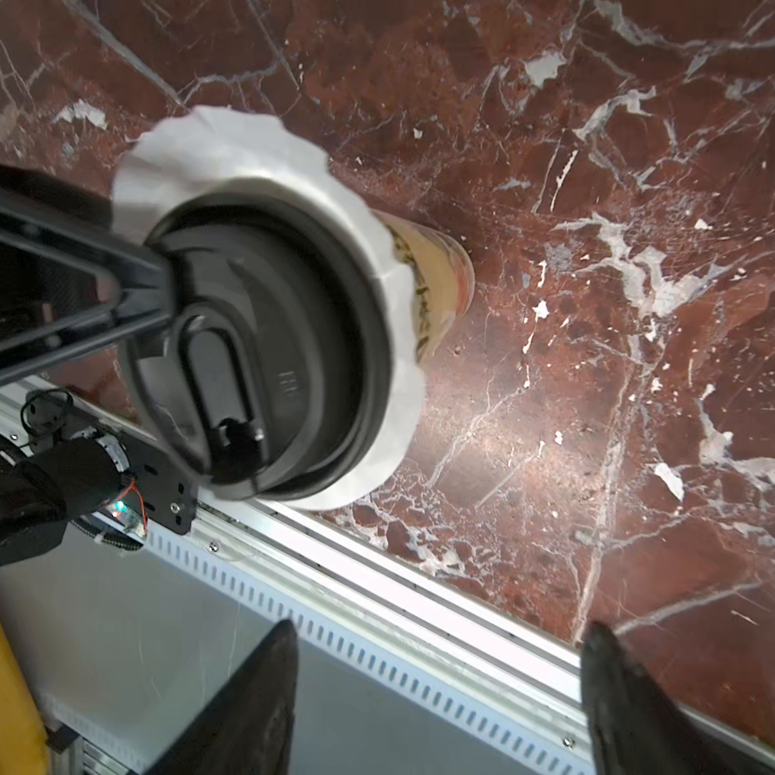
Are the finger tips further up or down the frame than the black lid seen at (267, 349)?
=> Down.
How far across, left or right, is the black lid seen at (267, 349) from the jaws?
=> 47mm left.
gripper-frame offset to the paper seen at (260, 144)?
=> 47mm left; 91mm up; 65mm forward.
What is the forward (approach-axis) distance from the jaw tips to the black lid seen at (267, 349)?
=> 46mm.
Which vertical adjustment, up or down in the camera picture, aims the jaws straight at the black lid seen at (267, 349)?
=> Up.
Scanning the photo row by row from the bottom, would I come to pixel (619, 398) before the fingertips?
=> No.
